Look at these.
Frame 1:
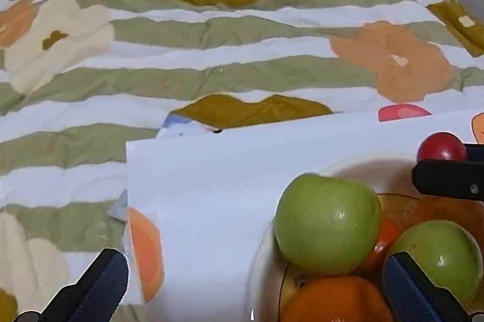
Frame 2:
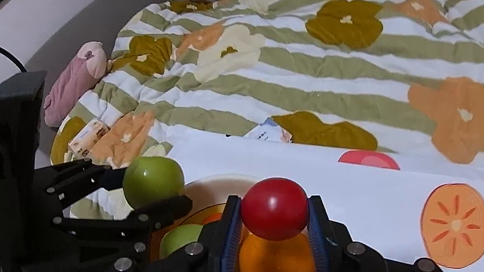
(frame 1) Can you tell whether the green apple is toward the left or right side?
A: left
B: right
B
